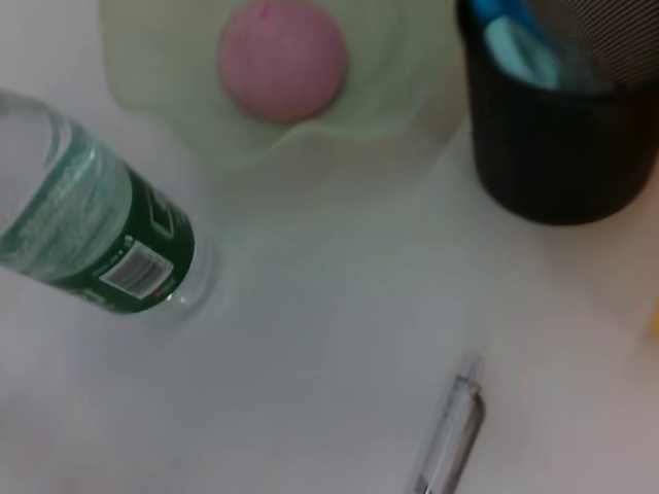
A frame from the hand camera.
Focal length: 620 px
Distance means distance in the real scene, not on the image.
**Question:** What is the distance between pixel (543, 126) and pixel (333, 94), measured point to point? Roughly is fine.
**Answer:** 14 cm

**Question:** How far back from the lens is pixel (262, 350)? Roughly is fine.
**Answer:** 29 cm

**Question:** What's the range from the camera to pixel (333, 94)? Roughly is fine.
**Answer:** 33 cm

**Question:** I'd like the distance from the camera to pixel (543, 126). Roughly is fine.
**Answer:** 21 cm

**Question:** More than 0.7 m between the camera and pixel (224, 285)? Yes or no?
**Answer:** no

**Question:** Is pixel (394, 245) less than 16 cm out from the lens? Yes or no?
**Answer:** no

